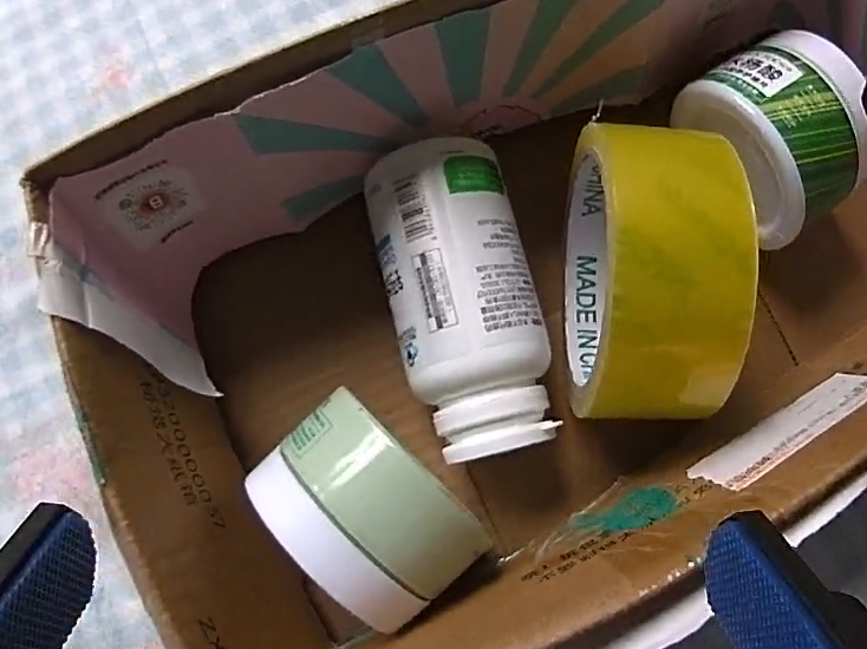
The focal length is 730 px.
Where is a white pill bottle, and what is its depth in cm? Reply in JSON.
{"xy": [471, 333], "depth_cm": 22.6}
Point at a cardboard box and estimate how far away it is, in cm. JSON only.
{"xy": [603, 519], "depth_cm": 21.5}
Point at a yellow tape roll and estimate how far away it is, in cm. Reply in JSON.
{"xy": [662, 221], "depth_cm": 18.5}
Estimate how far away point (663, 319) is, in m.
0.186
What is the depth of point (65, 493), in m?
0.263
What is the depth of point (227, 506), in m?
0.224
